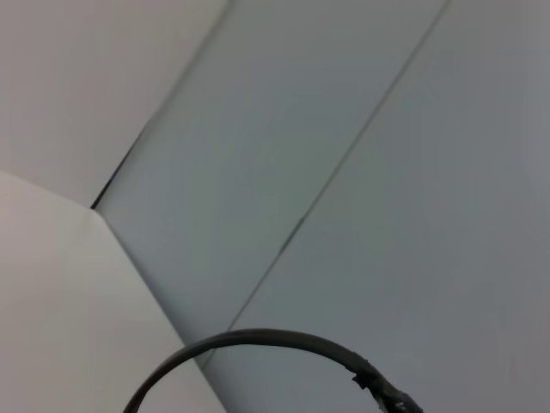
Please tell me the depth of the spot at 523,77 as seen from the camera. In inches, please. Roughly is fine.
18

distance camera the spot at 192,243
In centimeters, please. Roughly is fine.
66

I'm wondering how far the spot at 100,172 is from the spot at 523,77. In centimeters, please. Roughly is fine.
60

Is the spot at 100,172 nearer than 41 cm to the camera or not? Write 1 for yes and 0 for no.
0

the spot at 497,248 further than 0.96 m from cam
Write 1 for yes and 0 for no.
0

